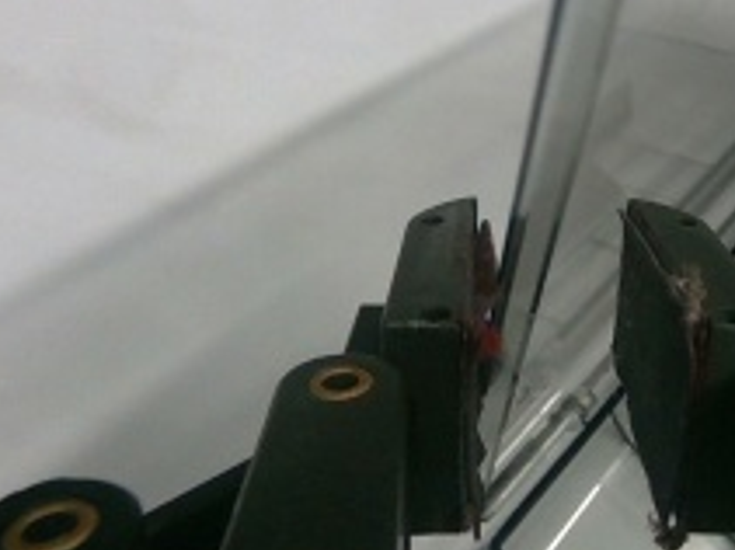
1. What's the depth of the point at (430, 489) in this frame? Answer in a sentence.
The distance between the lens and the point at (430, 489) is 8.0 centimeters.
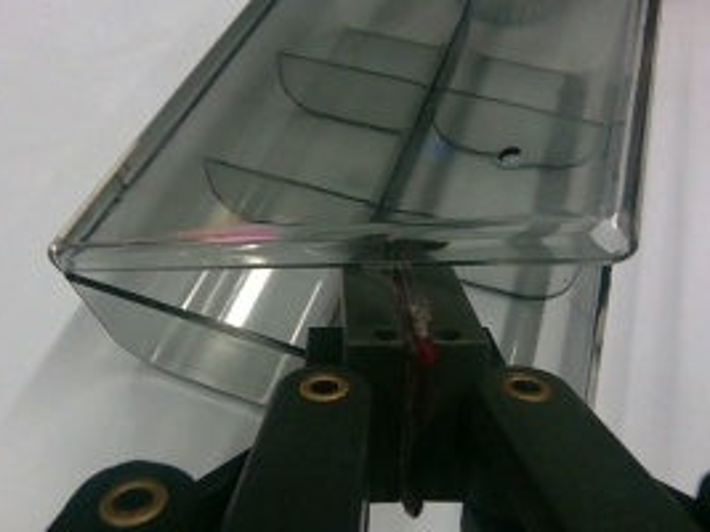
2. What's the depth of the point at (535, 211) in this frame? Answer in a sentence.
The distance between the lens and the point at (535, 211) is 20.2 centimeters.
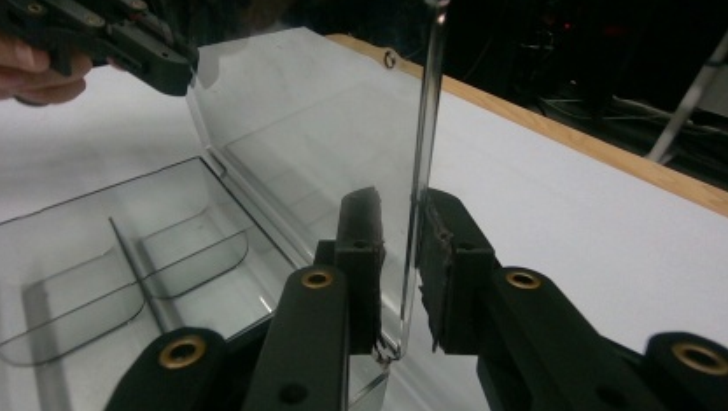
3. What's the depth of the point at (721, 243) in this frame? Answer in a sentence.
The distance between the lens and the point at (721, 243) is 26.3 centimeters.
